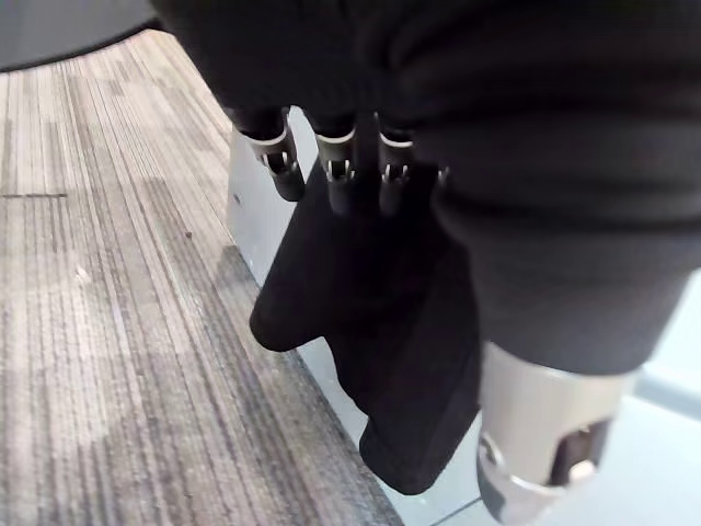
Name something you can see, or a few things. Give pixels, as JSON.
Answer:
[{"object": "black cloth garment", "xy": [362, 318]}]

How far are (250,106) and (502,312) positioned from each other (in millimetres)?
74

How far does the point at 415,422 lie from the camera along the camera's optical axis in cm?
17.6

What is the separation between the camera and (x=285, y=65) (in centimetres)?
6.7

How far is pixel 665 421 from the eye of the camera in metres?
0.119

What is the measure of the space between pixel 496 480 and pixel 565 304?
0.167 ft

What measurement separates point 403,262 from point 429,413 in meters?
0.079

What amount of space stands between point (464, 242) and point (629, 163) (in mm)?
25

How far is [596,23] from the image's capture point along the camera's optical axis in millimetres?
38

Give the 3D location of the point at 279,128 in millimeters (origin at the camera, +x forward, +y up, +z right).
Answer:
(114, 50, -27)

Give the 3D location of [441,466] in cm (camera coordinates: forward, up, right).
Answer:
(17.9, -10.4, 4.4)

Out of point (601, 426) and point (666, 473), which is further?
point (666, 473)

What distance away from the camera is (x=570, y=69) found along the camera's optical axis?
0.140 feet

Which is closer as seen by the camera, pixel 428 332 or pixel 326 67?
pixel 326 67

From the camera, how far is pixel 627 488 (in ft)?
0.432

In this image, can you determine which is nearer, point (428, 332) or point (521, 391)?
point (521, 391)

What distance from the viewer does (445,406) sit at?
165 millimetres

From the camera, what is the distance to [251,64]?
6.8 cm
